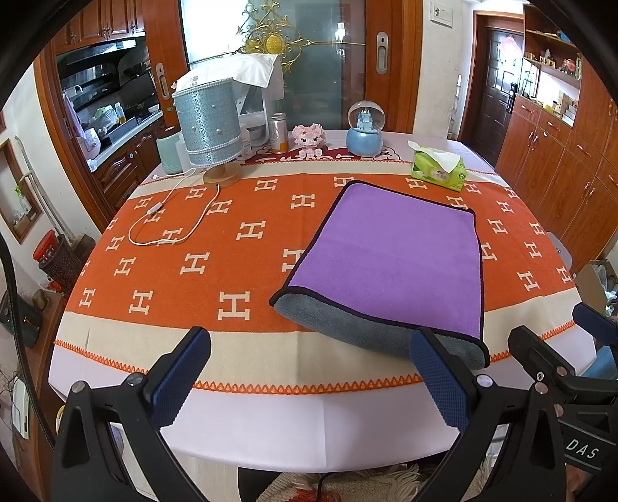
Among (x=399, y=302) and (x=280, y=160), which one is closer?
(x=399, y=302)

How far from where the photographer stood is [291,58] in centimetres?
56.1

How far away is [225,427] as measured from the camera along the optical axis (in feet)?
0.689

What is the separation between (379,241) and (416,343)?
285mm

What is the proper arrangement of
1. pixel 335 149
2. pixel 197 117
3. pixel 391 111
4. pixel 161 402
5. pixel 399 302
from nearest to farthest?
1. pixel 161 402
2. pixel 399 302
3. pixel 197 117
4. pixel 335 149
5. pixel 391 111

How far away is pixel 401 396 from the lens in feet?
0.740

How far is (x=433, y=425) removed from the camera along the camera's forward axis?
0.197m

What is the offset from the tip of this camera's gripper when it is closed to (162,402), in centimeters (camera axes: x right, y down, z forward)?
(-5.1, 1.5, -6.9)

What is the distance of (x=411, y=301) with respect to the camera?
300mm

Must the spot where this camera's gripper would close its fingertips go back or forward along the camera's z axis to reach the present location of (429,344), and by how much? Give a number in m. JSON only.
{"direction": "back", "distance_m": 0.040}

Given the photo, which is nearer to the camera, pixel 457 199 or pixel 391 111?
pixel 457 199

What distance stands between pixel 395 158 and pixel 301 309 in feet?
1.701

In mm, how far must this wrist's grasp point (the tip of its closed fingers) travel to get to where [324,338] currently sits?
161

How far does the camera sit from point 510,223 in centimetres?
40.3

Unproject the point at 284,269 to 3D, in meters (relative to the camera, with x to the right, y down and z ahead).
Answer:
(-0.033, 0.011, 0.351)

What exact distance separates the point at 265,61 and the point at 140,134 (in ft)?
4.748

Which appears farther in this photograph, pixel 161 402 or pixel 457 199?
pixel 457 199

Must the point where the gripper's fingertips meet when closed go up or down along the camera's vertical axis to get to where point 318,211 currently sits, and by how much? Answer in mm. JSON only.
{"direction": "up", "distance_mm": 128}

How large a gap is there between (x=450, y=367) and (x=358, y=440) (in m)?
0.197

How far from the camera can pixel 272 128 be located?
0.558 m

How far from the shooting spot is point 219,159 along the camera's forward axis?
0.443 m

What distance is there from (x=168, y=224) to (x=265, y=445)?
44.4cm

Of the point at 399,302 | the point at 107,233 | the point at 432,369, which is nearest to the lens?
the point at 432,369

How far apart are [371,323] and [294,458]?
0.606ft

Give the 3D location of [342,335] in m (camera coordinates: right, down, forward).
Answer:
(0.041, 0.086, 0.268)

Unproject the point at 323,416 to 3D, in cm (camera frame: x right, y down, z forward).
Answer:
(1.8, 16.9, 21.9)

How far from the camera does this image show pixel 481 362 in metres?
0.213
